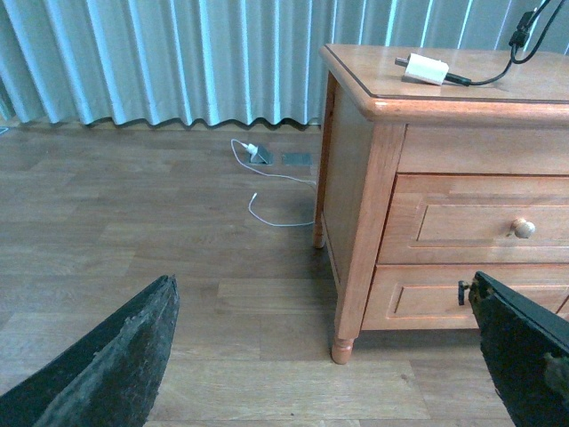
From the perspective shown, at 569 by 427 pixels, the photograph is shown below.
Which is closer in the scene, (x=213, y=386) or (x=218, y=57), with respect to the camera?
(x=213, y=386)

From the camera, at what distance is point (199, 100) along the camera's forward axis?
5.558ft

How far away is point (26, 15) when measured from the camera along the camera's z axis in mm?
1459

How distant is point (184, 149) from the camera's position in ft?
5.044

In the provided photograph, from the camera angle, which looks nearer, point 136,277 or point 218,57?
point 136,277

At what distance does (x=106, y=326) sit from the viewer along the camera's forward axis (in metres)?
0.074

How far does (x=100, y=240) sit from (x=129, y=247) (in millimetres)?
95

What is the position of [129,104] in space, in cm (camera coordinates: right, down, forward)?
(-74.3, -54.5, 169.1)

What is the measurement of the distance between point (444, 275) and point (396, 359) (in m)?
0.242

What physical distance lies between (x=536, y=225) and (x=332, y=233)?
0.348 meters

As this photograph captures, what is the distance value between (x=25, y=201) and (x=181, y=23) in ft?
3.082

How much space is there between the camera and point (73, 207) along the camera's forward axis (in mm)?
1124

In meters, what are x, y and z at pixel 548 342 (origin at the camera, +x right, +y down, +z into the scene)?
(0.055, 0.026, 0.073)

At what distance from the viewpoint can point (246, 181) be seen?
1.301 meters

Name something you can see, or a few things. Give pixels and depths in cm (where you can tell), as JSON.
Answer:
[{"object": "wooden floor", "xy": [134, 223], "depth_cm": 105.8}, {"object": "white cord", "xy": [252, 203]}]

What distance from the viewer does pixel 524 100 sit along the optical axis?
39.3cm

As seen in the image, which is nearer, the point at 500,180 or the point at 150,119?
the point at 500,180

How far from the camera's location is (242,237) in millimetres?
1014
